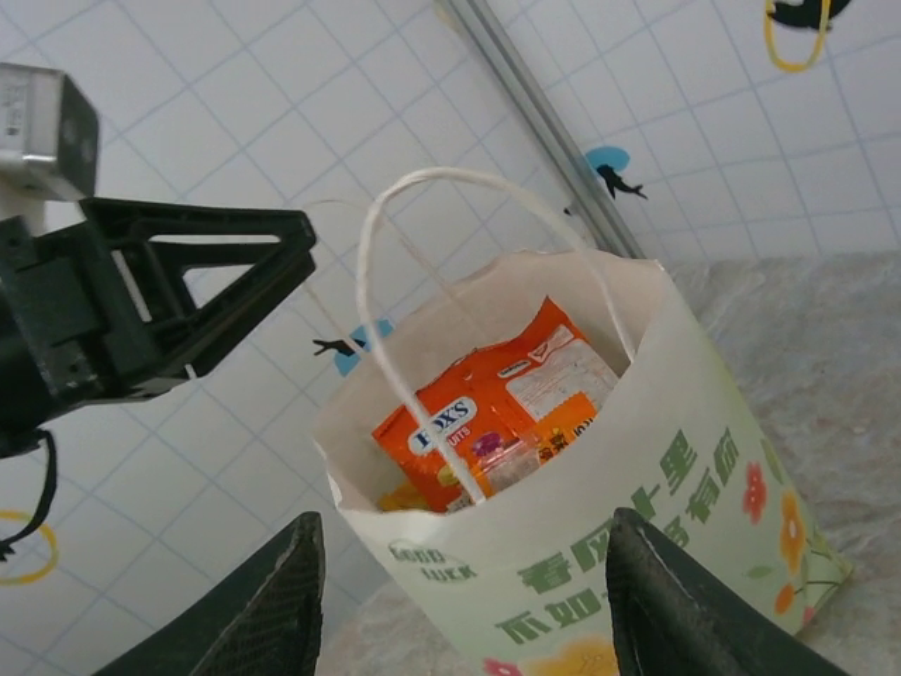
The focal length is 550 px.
[request] What's the forward offset of the bag @ [575, 518] from the fingertips along the tool axis?
[A] 0.081 metres [B] 0.123 metres
[reply] A
[request] Relative to my fingertips, how far to the side is the bag @ [575, 518]?
[A] right: 0.040 metres [B] left: 0.040 metres
[reply] A
